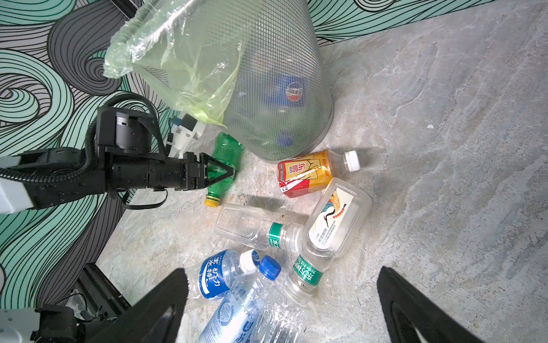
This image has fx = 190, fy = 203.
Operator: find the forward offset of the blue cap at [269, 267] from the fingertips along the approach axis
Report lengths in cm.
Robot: The blue cap at [269, 267]: 13.0 cm.
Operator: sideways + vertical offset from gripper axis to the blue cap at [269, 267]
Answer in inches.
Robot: Shift 0.6 in left and 6.3 in down.
